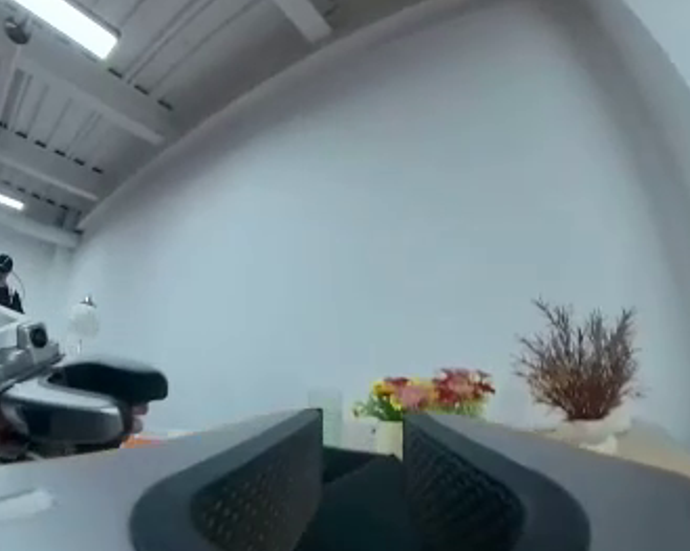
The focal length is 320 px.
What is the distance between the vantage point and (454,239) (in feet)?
3.495

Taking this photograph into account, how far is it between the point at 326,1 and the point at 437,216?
151.3 centimetres

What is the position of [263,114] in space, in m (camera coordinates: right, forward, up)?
(-0.529, 1.844, 1.013)

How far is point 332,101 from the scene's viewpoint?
1.535 metres

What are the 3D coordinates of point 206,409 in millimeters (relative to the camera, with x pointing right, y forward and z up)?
(-760, 1614, -734)

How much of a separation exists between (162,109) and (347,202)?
212.7 cm

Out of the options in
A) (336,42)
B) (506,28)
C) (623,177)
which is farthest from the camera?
(336,42)

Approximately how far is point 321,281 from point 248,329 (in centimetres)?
49.0

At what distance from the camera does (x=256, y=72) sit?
6.109ft

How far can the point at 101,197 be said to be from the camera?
304.1 centimetres

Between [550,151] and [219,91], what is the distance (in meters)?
2.267

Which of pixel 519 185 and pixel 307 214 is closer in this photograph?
pixel 519 185

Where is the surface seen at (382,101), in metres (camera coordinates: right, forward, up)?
(0.169, 1.358, 0.818)

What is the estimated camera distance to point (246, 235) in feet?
5.496

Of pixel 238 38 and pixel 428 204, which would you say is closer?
pixel 428 204

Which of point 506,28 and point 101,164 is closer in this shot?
point 506,28

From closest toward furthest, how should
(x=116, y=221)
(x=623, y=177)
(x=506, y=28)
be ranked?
(x=623, y=177)
(x=506, y=28)
(x=116, y=221)

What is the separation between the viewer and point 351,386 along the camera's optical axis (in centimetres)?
119.3

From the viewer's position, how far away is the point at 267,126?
5.872 feet

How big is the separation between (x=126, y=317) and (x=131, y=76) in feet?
6.260

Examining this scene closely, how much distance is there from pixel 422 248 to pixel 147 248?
7.188 feet

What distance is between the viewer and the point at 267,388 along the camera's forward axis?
1410mm

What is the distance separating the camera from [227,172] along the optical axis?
1.902m
